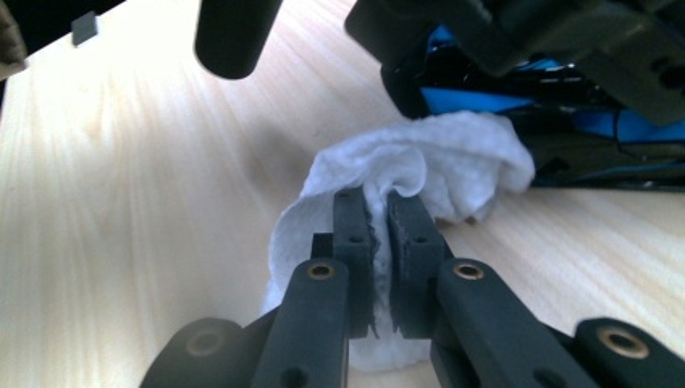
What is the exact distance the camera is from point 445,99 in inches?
4.24

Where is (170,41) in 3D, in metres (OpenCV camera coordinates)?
(-0.118, -0.105, 0.241)

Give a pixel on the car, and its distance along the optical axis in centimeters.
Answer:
[517, 101], 10.0 centimeters

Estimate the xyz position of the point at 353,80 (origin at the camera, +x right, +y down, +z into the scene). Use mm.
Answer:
(5, -54, 166)

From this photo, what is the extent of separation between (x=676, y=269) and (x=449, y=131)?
7.0 cm

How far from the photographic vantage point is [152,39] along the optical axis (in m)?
0.251

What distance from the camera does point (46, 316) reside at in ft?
0.469

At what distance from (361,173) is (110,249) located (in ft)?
0.419

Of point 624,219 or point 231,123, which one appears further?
point 231,123

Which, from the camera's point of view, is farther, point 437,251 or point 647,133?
point 647,133

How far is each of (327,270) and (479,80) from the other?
3.06 inches

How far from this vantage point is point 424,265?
0.065 meters

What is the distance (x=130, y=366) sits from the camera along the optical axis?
120 mm

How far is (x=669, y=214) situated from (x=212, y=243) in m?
0.149

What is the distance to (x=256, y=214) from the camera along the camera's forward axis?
14.0 centimetres

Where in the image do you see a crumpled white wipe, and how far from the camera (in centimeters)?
(420,168), 8.5 centimeters

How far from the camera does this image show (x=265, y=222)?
136 mm

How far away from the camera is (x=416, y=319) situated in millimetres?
68

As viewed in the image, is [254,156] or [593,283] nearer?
[593,283]
